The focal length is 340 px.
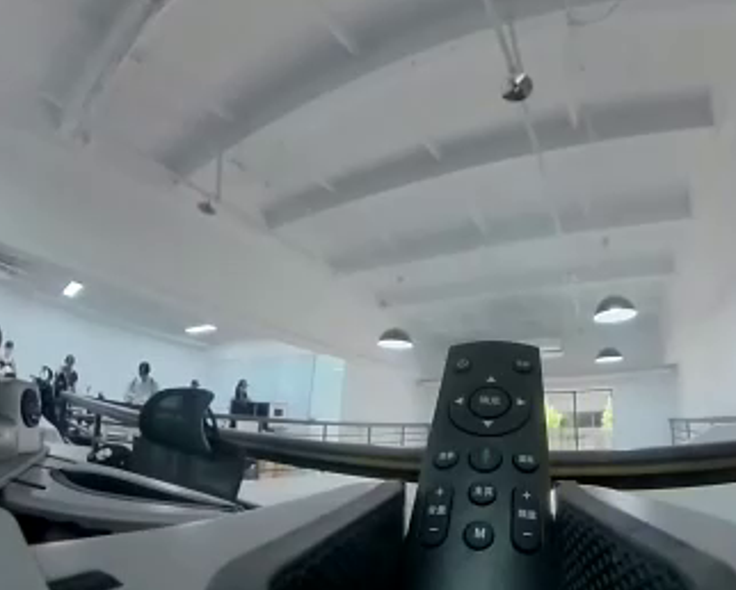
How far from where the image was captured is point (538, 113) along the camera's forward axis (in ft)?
9.133

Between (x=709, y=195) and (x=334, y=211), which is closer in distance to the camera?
(x=709, y=195)

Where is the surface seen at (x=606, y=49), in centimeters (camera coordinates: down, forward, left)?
(-201.1, 197.0, -170.7)

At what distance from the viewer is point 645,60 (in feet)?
6.253

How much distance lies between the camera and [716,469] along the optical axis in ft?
1.167

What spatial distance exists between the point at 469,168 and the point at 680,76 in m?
2.210

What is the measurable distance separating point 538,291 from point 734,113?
4091 millimetres

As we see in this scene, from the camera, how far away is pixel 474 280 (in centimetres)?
582.2

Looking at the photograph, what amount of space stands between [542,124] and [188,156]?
385.7cm

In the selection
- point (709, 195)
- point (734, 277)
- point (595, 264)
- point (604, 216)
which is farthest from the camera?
point (595, 264)

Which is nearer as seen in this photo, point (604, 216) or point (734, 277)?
point (734, 277)

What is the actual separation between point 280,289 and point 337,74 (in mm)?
3616

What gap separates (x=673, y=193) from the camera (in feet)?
10.029

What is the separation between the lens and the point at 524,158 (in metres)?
3.274

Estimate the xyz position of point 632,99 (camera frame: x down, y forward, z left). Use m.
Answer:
(-1.852, 2.287, -2.225)

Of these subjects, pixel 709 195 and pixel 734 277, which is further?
pixel 709 195

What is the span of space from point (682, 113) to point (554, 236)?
2226mm

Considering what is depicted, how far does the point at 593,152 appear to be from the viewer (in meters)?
2.940

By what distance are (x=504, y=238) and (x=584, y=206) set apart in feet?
3.850

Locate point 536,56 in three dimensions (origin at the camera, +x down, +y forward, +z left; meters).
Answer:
(-1.958, 2.250, -1.205)

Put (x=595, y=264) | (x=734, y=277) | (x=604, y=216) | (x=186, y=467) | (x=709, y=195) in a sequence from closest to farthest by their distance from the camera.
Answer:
(x=186, y=467), (x=734, y=277), (x=709, y=195), (x=604, y=216), (x=595, y=264)

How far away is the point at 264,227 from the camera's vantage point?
5055 millimetres

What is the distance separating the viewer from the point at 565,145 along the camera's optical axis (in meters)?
2.853
